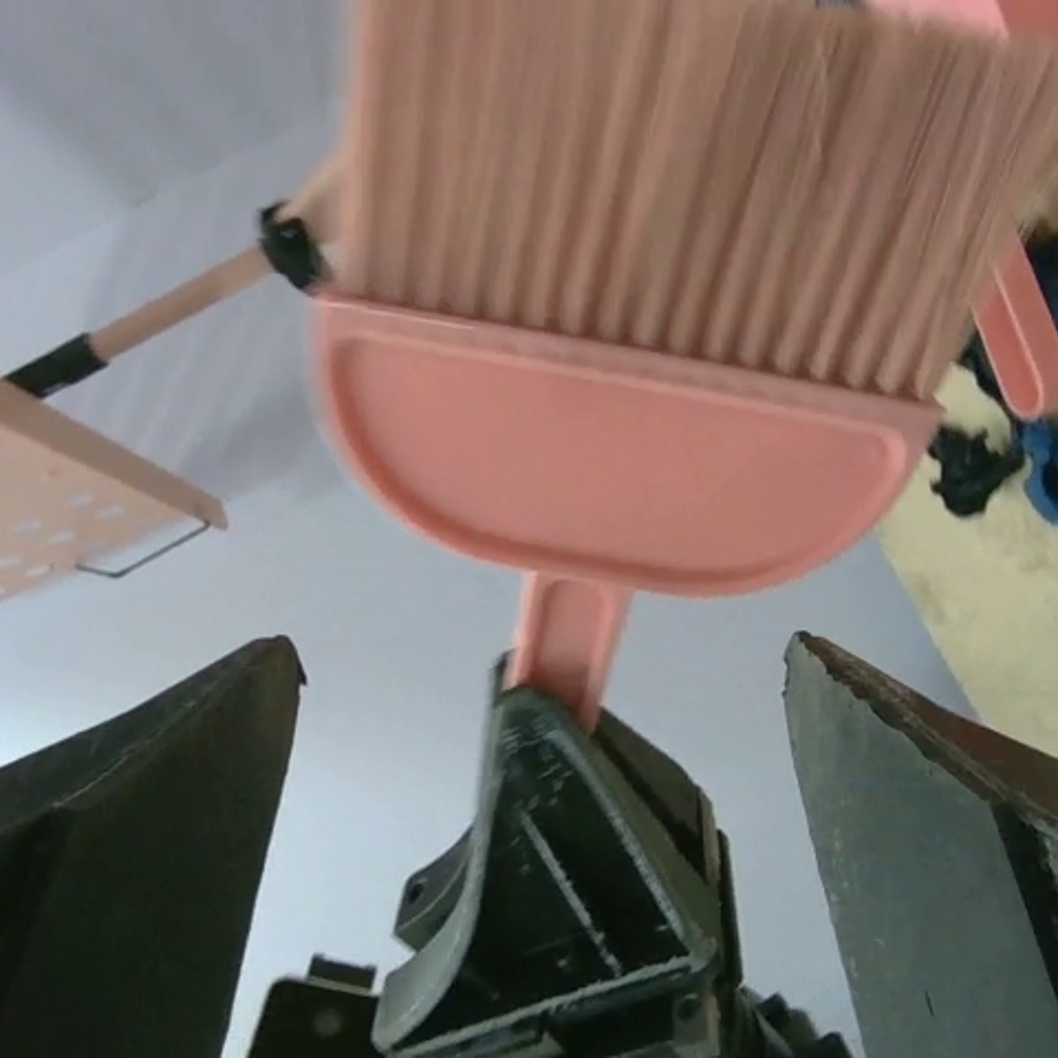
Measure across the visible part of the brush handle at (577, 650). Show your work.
Real size ≈ 2.2 cm
Opposite edges: (515, 635), (612, 659)
Size in pixels = √((612 - 515)² + (659 - 635)²) = 100 px
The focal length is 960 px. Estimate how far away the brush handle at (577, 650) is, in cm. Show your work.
Depth = focal length · real size / size in pixels = 960 · 2.2 / 100 = 21.1 cm
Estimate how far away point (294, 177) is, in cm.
80.5
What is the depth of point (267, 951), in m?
0.761
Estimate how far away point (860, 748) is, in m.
0.111
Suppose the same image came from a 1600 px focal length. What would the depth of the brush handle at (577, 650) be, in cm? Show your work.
Depth = focal length · real size / size in pixels = 1600 · 2.2 / 100 = 35.2 cm
